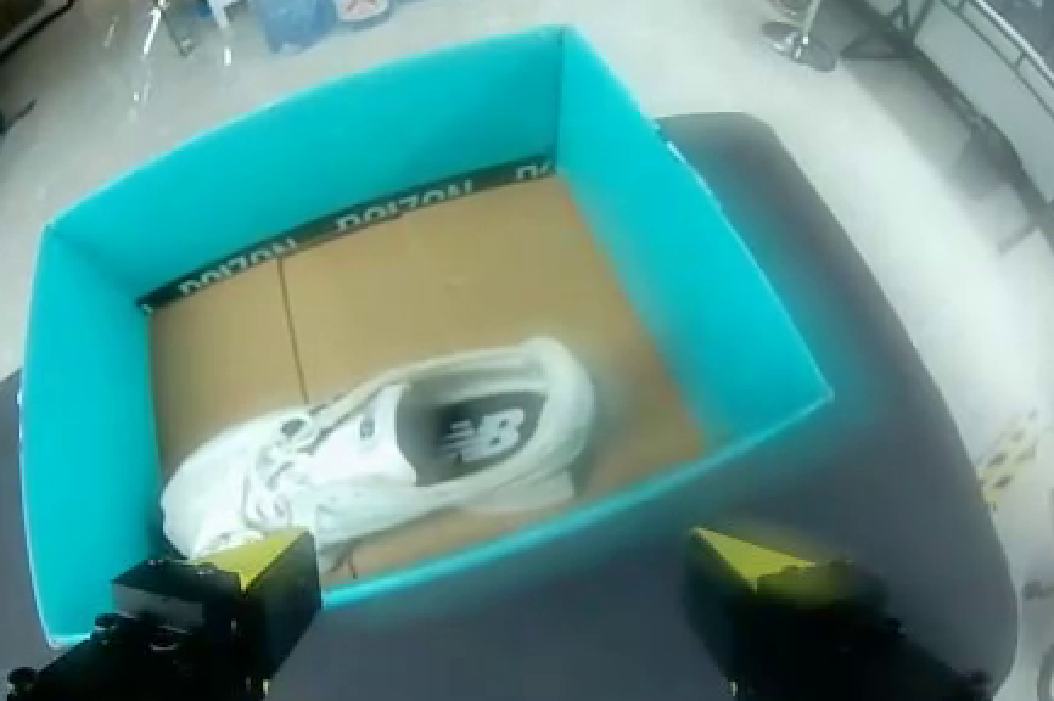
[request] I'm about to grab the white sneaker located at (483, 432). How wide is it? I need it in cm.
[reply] roughly 7.4cm
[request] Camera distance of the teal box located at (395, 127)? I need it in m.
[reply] roughly 0.331m
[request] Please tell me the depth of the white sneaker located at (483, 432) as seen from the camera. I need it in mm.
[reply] roughly 295mm
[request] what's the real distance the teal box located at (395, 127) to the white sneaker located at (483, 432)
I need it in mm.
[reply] roughly 216mm
